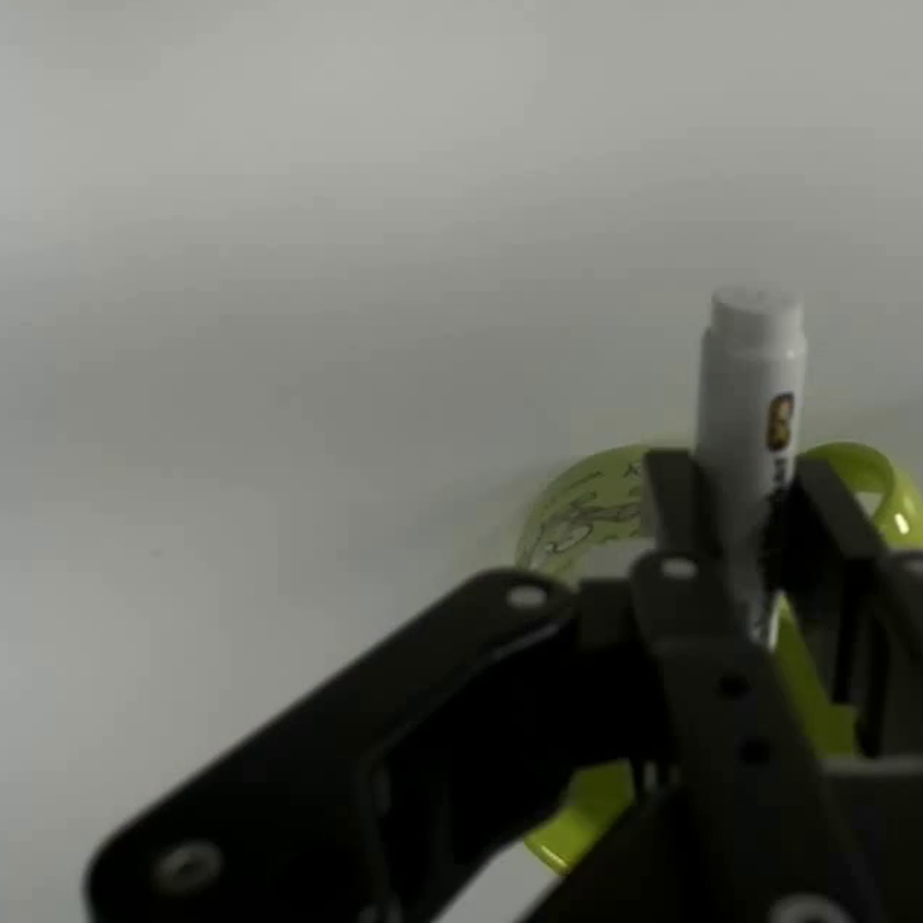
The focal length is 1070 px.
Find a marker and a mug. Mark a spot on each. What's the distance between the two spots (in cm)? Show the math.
Marker: pixel (752, 376), depth ≈ 15.2 cm
Mug: pixel (588, 508), depth ≈ 28.8 cm
Offset across the image ≈ 3.7 cm
Depth offset = 28.8 − 15.2 = 13.6 cm
Total distance = √(offset across the image² + depth offset²) = √(3.7² + 13.6²) = 14.1 cm
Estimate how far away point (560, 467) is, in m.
0.327
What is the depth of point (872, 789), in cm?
9.4
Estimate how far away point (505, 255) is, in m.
0.309
